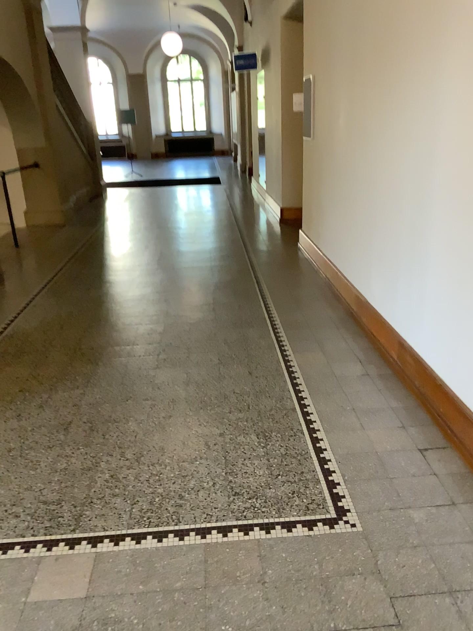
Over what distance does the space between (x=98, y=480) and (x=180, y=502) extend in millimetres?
410

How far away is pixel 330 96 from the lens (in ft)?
14.9

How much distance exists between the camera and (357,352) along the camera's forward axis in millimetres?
3473

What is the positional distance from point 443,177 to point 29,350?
2924mm

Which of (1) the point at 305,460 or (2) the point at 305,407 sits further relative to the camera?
(2) the point at 305,407

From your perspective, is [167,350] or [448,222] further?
[167,350]

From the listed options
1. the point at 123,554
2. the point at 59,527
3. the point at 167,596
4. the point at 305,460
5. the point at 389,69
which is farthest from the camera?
the point at 389,69

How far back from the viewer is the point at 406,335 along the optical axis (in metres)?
3.11

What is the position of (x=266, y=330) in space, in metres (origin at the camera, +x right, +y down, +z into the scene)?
(0.23, 0.16, 3.92)

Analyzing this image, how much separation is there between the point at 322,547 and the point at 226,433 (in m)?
0.86

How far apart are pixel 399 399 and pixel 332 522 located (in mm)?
1057

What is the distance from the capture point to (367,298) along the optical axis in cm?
387

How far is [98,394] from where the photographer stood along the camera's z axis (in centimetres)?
310

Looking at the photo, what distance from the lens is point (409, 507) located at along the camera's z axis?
2088mm

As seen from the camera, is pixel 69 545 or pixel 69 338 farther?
pixel 69 338

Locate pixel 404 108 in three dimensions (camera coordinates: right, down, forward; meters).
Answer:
(0.93, -1.10, 2.89)

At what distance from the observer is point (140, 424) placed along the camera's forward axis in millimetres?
2775

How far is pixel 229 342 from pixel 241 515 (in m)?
1.75

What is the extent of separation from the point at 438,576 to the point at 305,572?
448mm

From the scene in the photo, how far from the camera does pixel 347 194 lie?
4.18 m

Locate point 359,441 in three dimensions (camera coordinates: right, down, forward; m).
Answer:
(0.60, 0.64, 2.53)

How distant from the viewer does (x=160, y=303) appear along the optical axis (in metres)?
4.59

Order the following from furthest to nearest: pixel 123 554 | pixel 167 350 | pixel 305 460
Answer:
pixel 167 350
pixel 305 460
pixel 123 554
